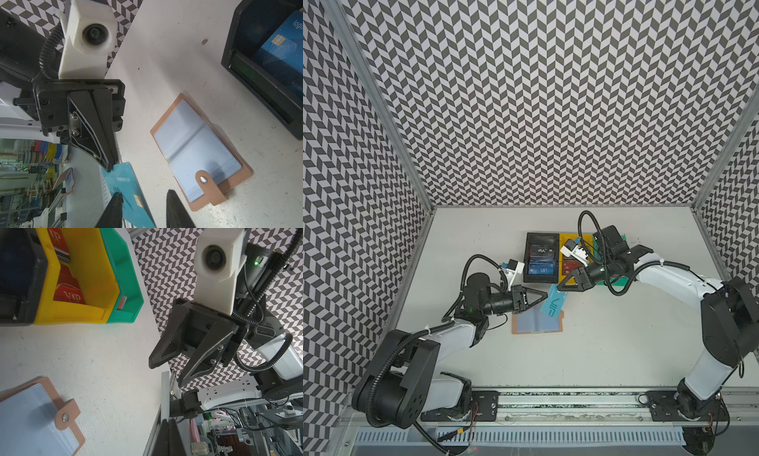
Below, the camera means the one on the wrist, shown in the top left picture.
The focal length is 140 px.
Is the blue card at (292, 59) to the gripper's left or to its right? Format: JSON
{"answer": "right"}
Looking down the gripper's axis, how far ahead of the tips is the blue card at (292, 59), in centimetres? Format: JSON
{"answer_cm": 9.7}
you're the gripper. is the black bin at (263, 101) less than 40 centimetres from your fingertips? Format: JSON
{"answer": true}
